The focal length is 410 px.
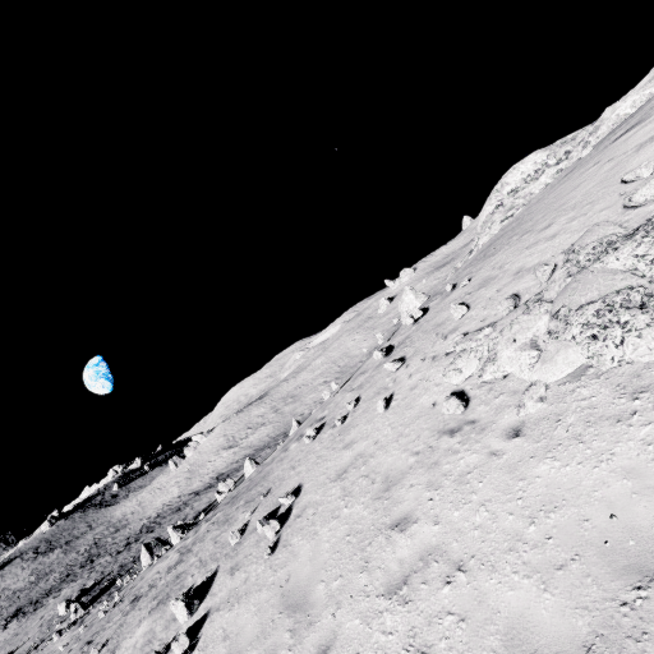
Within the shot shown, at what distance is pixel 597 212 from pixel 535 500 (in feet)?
26.1

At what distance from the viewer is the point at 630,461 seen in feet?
14.9

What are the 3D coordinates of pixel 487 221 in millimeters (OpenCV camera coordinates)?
(8125, -5261, 20540)

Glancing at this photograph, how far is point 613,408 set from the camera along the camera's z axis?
524 centimetres

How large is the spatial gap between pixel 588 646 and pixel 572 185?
13078 mm

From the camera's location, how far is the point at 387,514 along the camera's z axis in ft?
23.3

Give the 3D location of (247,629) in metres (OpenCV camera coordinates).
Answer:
(-1.49, 5.72, 7.59)

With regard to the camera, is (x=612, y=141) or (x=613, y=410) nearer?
(x=613, y=410)

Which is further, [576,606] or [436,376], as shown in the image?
[436,376]

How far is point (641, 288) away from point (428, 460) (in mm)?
4440

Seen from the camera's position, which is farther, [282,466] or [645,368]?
[282,466]

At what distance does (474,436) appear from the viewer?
690cm

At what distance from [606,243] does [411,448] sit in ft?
18.1

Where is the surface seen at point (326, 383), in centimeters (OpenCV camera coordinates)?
(1, 952, 6690)

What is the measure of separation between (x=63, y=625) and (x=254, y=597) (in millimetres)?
37197

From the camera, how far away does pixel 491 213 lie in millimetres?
20608

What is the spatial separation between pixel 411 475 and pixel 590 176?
10.8 m

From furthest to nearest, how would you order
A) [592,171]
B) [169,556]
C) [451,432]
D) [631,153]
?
[169,556] → [592,171] → [631,153] → [451,432]

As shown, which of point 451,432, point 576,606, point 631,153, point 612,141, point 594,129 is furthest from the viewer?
point 594,129

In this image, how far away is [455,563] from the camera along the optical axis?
5.21 metres

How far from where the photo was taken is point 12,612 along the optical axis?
2261 inches

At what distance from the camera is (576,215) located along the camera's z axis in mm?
10687

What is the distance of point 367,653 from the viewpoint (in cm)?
513
